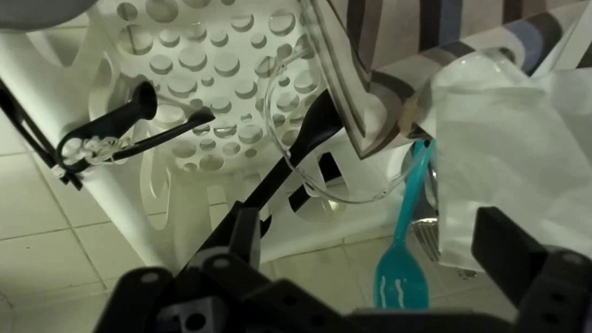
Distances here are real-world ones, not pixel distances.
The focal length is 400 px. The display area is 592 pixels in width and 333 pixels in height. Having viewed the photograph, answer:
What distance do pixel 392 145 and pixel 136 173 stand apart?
0.636 ft

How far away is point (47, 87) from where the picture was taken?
220 millimetres

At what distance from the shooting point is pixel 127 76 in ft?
1.074

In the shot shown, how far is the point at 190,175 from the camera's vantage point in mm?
418

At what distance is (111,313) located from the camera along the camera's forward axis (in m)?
0.093

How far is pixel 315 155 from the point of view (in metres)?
0.427

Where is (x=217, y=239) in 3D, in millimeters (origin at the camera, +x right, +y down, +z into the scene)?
(-69, 64, 349)

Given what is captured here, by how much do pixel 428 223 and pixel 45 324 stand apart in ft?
1.581

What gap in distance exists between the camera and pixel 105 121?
26.0 centimetres

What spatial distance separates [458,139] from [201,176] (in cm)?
28.4

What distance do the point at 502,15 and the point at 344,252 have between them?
1.463 ft

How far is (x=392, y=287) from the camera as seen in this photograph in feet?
1.151

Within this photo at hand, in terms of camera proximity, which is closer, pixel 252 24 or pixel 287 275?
pixel 252 24

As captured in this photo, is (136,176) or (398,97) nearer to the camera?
(398,97)

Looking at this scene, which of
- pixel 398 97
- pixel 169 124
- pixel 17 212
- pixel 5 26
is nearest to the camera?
pixel 5 26

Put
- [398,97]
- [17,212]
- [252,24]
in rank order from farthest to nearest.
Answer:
1. [17,212]
2. [252,24]
3. [398,97]

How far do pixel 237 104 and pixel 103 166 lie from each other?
0.476 feet

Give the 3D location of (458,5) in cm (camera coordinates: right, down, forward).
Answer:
(7.8, -7.8, 19.4)

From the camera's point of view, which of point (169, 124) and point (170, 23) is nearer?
point (170, 23)

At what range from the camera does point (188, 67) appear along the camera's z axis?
33.5 cm

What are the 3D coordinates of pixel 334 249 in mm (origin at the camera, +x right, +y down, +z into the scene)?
(57, 124, 593)

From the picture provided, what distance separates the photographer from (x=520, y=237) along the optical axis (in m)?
0.129

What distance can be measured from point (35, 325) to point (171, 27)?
43.0 cm
